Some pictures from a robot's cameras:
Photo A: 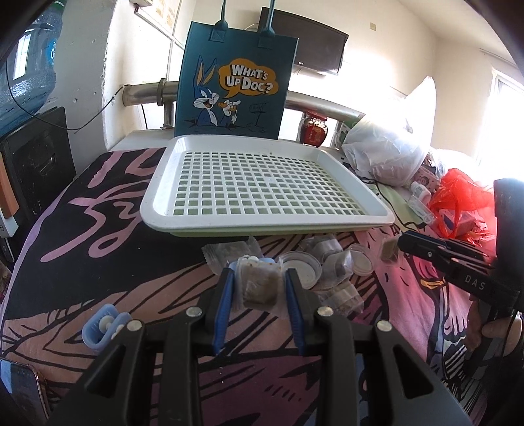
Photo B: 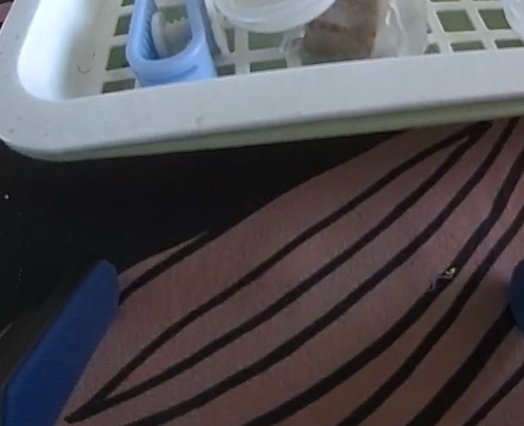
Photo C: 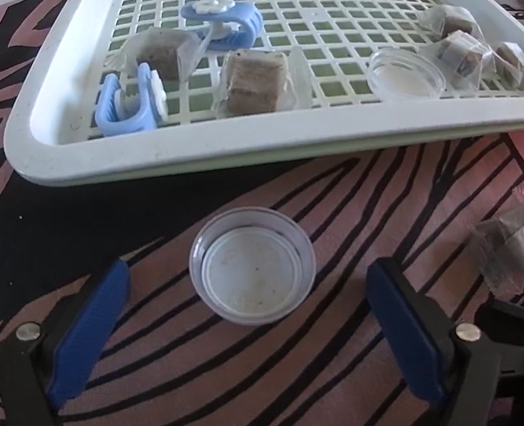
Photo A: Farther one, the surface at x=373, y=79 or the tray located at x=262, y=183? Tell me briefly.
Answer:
The surface at x=373, y=79, I'd say.
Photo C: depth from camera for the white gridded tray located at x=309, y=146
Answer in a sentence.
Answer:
I'd estimate 10.9 centimetres.
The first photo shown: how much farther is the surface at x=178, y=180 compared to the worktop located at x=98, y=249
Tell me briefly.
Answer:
Roughly 10.3 centimetres farther from the camera.
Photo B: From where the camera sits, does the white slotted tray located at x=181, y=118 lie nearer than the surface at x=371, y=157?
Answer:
yes
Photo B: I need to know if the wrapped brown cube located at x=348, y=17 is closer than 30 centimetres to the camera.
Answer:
yes
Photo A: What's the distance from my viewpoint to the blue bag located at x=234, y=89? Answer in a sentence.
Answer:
That's 39.1 centimetres.
